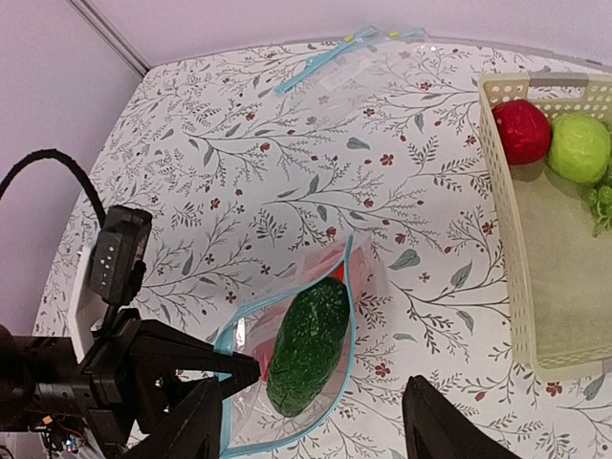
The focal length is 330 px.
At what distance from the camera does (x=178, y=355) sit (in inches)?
6.78

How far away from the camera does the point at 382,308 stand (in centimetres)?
31.7

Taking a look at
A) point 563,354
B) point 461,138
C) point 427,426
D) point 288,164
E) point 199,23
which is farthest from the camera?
point 199,23

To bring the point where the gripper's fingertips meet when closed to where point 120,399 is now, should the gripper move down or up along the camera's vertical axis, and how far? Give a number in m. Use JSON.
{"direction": "down", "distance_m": 0.038}

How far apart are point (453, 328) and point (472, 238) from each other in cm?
9.5

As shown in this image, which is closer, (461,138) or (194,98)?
(461,138)

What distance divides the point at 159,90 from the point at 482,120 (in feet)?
2.050

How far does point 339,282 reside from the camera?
18.6cm

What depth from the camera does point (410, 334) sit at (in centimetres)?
29.8

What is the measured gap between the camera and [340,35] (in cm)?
50.5

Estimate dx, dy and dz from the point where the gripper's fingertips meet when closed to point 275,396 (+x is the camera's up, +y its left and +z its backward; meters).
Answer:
(-0.056, 0.022, -0.097)

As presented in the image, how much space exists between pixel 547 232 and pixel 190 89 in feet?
2.056

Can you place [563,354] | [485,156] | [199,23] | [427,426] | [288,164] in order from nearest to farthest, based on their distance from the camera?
1. [427,426]
2. [563,354]
3. [485,156]
4. [288,164]
5. [199,23]

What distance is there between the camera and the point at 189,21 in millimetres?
543

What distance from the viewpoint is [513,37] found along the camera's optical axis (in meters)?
0.380

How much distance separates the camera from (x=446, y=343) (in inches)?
11.14

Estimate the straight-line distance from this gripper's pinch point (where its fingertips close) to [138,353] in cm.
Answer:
12.1

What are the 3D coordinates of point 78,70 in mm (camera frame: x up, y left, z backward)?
(358, 520, -556)

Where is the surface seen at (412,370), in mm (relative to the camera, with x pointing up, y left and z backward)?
(-138, -102, -284)

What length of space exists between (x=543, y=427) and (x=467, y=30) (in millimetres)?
542

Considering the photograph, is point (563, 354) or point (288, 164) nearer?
point (563, 354)

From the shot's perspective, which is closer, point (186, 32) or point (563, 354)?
point (563, 354)

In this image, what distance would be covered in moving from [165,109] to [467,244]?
576mm

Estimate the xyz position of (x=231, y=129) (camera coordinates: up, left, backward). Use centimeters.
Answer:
(15.2, 11.7, -48.3)

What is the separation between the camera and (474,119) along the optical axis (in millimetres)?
357

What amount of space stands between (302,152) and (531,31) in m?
0.411

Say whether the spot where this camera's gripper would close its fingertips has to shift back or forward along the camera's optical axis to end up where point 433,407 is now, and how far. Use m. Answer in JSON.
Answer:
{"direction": "back", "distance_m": 0.023}
